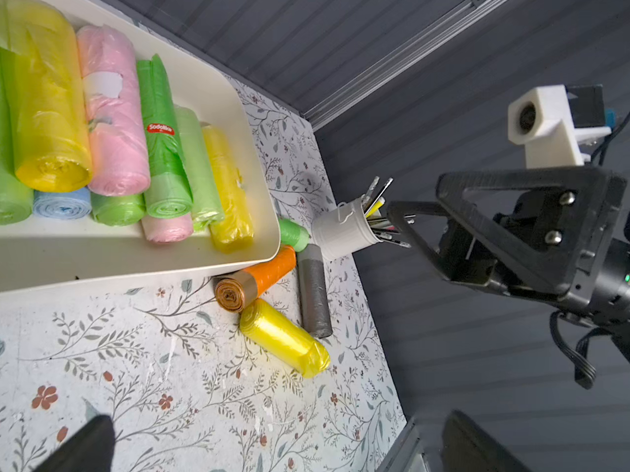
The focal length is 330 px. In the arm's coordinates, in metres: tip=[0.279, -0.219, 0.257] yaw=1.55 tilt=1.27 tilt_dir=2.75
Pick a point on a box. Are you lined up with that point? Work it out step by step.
Box: pixel (48, 258)
Spot straight below the gripper: (6, 469)
Offset right in the picture ≈ -0.030 m, after correcting for the viewing angle (in raw pixels, the point is right of the landing spot)
Offset up in the picture ≈ 0.139 m
Picture right, in the arm's axes = (cos(yaw), sin(yaw)) = (cos(1.55), sin(1.55)) = (0.021, 1.000)
Picture up, in the arm's axes = (-sin(yaw), cos(yaw)) = (-1.000, 0.021)
Move = offset right × picture right + offset up × picture up = -0.030 × (0.021, 1.000) + 0.139 × (-1.000, 0.021) = (-0.140, -0.027) m
Goal = tip + move = (0.279, -0.219) + (-0.140, -0.027) = (0.139, -0.246) m
Distance to move = √((-0.140)² + (-0.027)²) = 0.143 m
Lined up (within 0.02 m)? 0.143 ≥ 0.02, so no
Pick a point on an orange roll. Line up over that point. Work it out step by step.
Orange roll: pixel (259, 280)
Spot straight below the gripper: (6, 469)
Offset right in the picture ≈ 0.185 m
Offset up in the picture ≈ 0.198 m
Picture right, in the arm's axes = (cos(yaw), sin(yaw)) = (cos(1.55), sin(1.55)) = (0.021, 1.000)
Picture up, in the arm's axes = (-sin(yaw), cos(yaw)) = (-1.000, 0.021)
Move = offset right × picture right + offset up × picture up = 0.185 × (0.021, 1.000) + 0.198 × (-1.000, 0.021) = (-0.194, 0.189) m
Goal = tip + move = (0.279, -0.219) + (-0.194, 0.189) = (0.085, -0.030) m
Distance to move = √((-0.194)² + 0.189²) = 0.271 m
Already lined up (within 0.02 m)? 0.271 ≥ 0.02, so no
